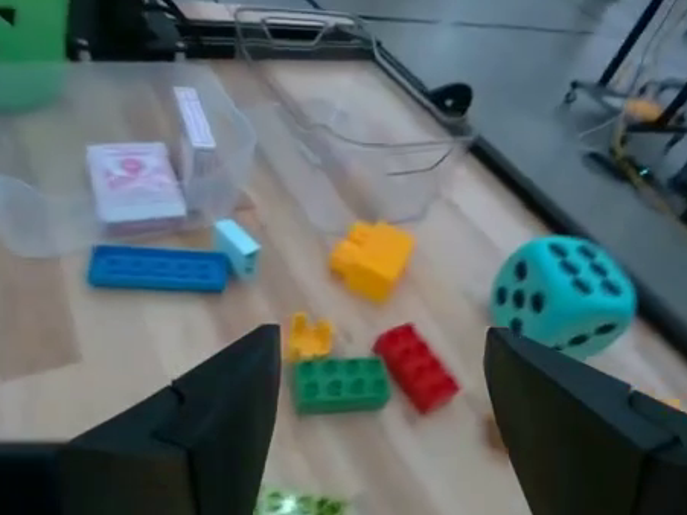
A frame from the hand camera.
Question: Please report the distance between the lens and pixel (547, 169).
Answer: roughly 267.1 cm

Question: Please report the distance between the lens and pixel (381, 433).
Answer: roughly 33.7 cm

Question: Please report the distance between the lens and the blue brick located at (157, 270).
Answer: roughly 36.9 cm

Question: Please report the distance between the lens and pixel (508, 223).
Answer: roughly 56.3 cm

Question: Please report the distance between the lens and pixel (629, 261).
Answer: roughly 225.0 cm

